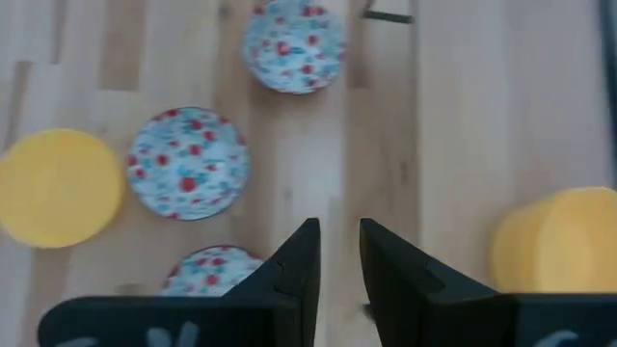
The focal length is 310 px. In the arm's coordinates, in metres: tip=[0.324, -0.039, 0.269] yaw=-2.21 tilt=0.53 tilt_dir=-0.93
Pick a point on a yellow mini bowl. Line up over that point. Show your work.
Yellow mini bowl: pixel (61, 173)
Going straight down, the gripper lands at: (280, 222)
Error right in the picture: about -0.249 m
Error up in the picture: about 0.055 m
Picture right, in the arm's axes = (cos(yaw), sin(yaw)) = (cos(-2.21), sin(-2.21)) = (-0.597, -0.803)
Picture up, in the arm's axes = (-sin(yaw), cos(yaw)) = (0.803, -0.597)
Move = error right * picture right + error up * picture up = -0.249 * (-0.597, -0.803) + 0.055 * (0.803, -0.597) = (0.193, 0.167) m
New position = tip + move = (0.324, -0.039) + (0.193, 0.167) = (0.517, 0.128) m
Distance to move = sqrt(0.193^2 + 0.167^2) = 0.255 m
Already lined up (within 0.02 m)? 0.255 >= 0.02, so no
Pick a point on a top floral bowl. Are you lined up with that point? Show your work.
Top floral bowl: pixel (294, 41)
Going straight down, the gripper lands at: (280, 222)
Error right in the picture: about 0.013 m
Error up in the picture: about 0.232 m
Picture right, in the arm's axes = (cos(yaw), sin(yaw)) = (cos(-2.21), sin(-2.21)) = (-0.597, -0.803)
Picture up, in the arm's axes = (-sin(yaw), cos(yaw)) = (0.803, -0.597)
Move = error right * picture right + error up * picture up = 0.013 * (-0.597, -0.803) + 0.232 * (0.803, -0.597) = (0.179, -0.149) m
New position = tip + move = (0.324, -0.039) + (0.179, -0.149) = (0.503, -0.188) m
Distance to move = sqrt(0.179^2 + (-0.149)^2) = 0.233 m
Lined up (within 0.02 m)? 0.233 >= 0.02, so no
